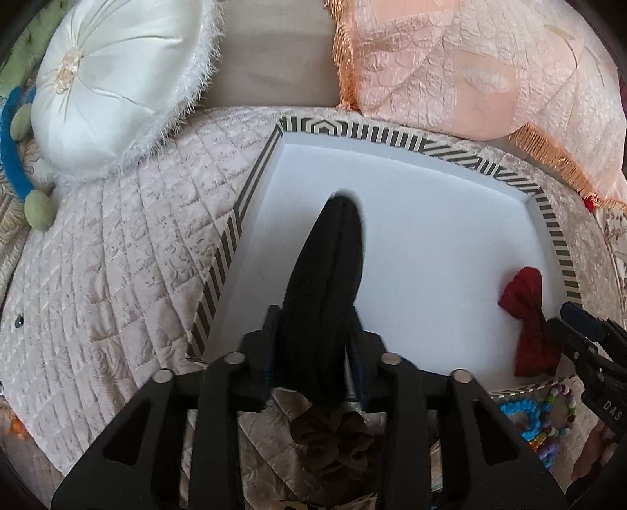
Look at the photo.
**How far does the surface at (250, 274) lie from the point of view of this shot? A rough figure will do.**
17cm

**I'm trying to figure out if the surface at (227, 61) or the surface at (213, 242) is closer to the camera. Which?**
the surface at (213, 242)

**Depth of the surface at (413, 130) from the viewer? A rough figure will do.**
29cm

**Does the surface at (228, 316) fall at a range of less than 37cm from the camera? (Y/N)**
Y

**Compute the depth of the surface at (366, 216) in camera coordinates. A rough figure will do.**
20cm

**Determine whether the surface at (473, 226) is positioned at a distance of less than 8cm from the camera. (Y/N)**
N

